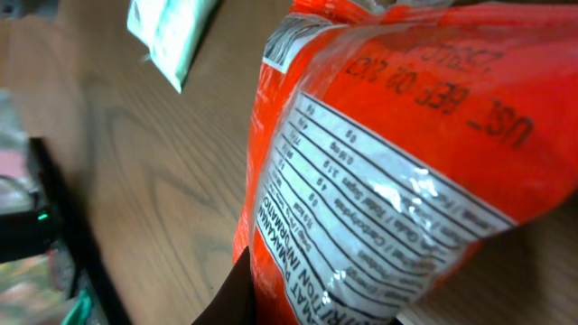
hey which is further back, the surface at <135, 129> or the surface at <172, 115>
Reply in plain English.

The surface at <135, 129> is farther.

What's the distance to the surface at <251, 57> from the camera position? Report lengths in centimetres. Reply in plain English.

Roughly 19 cm.

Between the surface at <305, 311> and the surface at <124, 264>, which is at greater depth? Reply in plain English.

I'd go with the surface at <124, 264>.

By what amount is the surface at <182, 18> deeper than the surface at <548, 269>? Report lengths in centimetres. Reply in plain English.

The gap is 10 cm.

